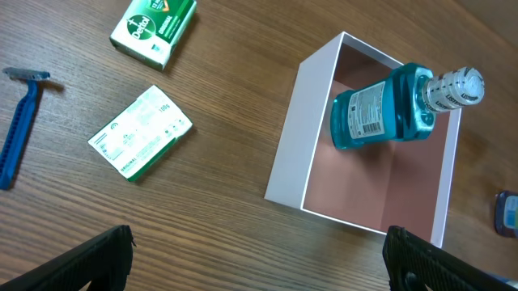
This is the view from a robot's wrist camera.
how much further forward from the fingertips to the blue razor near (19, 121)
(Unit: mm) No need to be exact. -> 158
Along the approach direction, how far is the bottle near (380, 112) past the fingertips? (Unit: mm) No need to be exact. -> 192
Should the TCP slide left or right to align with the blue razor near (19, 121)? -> left
